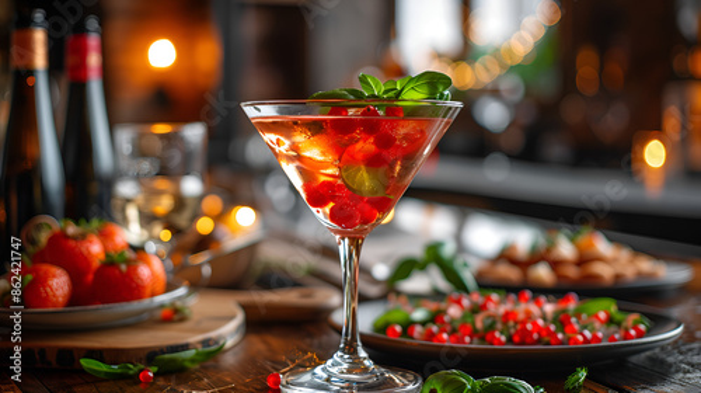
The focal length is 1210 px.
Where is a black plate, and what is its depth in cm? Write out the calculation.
Position in the image: (515, 351)
Edges: (332, 326), (672, 340)
Size in pixels = sqrt((672 - 332)**2 + (340 - 326)**2) = 340 px
Physical size ~ 22.6 cm
Depth = focal length * physical size / size in pixels = 1210 * 22.6 / 340 = 80.4 cm
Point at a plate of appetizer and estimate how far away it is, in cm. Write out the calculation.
Position in the image: (512, 329)
Edges: (332, 326), (680, 331)
Size in pixels = sqrt((680 - 332)**2 + (331 - 326)**2) = 348 px
Physical size ~ 24.8 cm
Depth = focal length * physical size / size in pixels = 1210 * 24.8 / 348 = 86.2 cm
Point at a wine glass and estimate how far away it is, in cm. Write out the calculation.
Position in the image: (159, 177)
Edges: (142, 244), (170, 122)
Size in pixels = sqrt((170 - 142)**2 + (244 - 122)**2) = 125 px
Physical size ~ 11.7 cm
Depth = focal length * physical size / size in pixels = 1210 * 11.7 / 125 = 113.3 cm
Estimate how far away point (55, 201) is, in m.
1.080
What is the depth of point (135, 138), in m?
1.090
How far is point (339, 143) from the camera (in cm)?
76.2
